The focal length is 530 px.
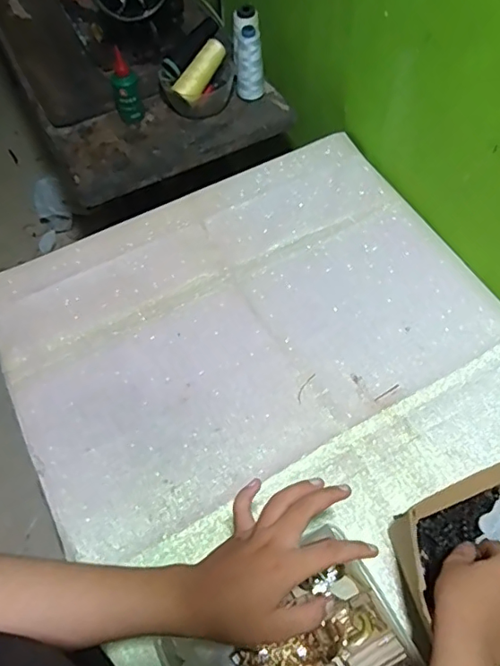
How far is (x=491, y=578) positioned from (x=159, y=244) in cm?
55.9

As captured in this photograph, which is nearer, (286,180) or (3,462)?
(286,180)

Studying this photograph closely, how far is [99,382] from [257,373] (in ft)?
0.65

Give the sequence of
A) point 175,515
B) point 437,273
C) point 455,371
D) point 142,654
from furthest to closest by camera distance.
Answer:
point 437,273, point 455,371, point 175,515, point 142,654

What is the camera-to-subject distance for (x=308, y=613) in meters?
0.40

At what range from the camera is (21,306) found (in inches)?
27.82

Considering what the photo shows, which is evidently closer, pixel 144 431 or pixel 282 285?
pixel 144 431

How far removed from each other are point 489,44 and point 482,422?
40.1 centimetres

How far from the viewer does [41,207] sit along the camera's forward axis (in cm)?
163.3

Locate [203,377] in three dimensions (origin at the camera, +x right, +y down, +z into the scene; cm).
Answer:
(-5.7, 5.5, 65.2)

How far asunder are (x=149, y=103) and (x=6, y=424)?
3.020 ft

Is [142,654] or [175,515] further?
[175,515]

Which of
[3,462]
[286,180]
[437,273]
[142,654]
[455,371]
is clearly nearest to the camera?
[142,654]

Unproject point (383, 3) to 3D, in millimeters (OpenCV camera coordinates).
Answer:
(162, -403, 645)

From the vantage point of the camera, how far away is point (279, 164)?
0.81 meters

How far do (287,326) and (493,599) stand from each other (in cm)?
37.6

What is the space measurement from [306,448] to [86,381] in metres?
0.28

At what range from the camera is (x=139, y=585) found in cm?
37.5

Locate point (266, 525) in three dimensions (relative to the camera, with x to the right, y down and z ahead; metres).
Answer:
(0.013, 0.150, 0.413)

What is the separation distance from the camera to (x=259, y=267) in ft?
2.40

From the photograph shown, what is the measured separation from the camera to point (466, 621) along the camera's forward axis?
0.39m

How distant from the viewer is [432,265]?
72.0 centimetres

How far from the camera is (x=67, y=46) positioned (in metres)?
0.91
